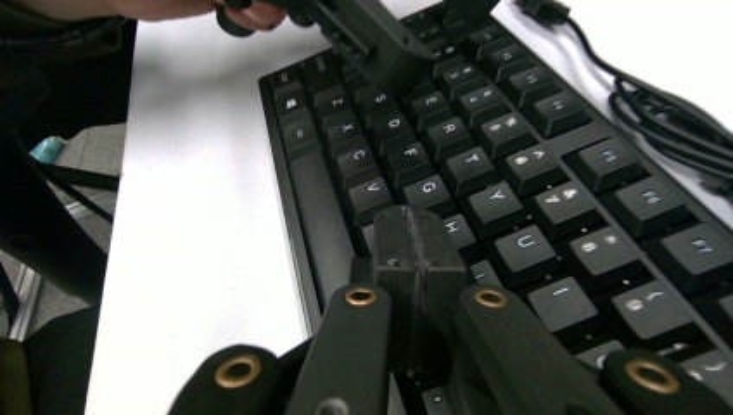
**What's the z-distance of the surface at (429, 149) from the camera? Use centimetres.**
roughly 15.3 cm

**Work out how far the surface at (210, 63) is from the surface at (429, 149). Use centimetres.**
roughly 18.9 cm

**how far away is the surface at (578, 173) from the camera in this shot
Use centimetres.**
roughly 13.0 cm

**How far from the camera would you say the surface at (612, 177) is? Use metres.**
roughly 0.123 m

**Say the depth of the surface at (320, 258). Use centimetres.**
roughly 13.5 cm

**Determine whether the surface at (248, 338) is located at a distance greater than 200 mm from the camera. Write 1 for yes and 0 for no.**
0

